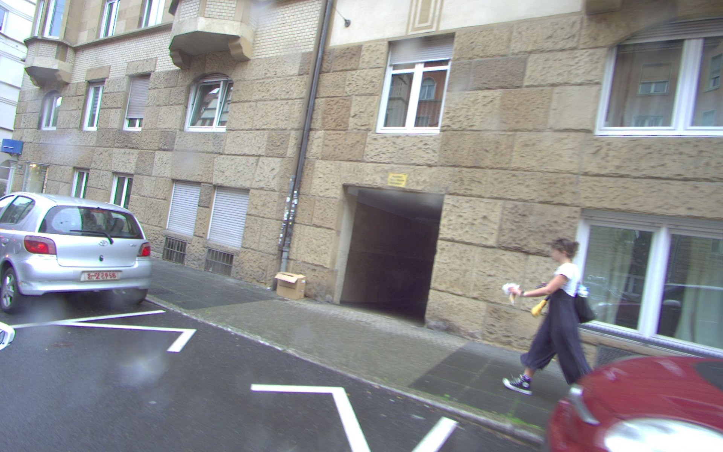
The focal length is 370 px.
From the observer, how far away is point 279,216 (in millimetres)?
8394

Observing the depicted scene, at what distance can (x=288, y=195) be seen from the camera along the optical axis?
8.17 metres

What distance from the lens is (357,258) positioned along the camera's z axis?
9676 millimetres

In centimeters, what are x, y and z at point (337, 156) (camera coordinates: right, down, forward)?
(-54, -158, 771)

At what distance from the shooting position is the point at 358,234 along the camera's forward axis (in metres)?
9.52

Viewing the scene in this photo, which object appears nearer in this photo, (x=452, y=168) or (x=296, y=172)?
(x=452, y=168)

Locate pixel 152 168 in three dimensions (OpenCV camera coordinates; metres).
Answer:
(-6.36, -1.95, 11.22)

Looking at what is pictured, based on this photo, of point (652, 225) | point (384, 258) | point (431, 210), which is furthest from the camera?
point (384, 258)

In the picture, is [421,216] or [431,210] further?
[421,216]

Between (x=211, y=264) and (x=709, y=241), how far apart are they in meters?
9.88

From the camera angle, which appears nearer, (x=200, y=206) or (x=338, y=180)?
(x=338, y=180)

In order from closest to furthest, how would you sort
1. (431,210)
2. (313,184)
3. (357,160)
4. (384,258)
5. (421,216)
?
(357,160) → (313,184) → (431,210) → (384,258) → (421,216)

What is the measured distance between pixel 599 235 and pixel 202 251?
8797 millimetres

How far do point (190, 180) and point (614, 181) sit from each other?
9.69 metres

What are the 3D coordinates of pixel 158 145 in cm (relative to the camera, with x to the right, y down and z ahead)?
(-613, -261, 1113)

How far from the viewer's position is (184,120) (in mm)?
10779

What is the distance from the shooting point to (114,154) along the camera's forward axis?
40.7 feet

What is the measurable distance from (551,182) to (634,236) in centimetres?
148

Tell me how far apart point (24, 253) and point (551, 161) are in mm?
7189

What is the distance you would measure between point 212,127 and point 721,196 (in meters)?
10.5

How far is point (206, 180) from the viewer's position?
9.85m

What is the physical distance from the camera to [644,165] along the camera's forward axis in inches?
200

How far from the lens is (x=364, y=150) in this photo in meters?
7.40
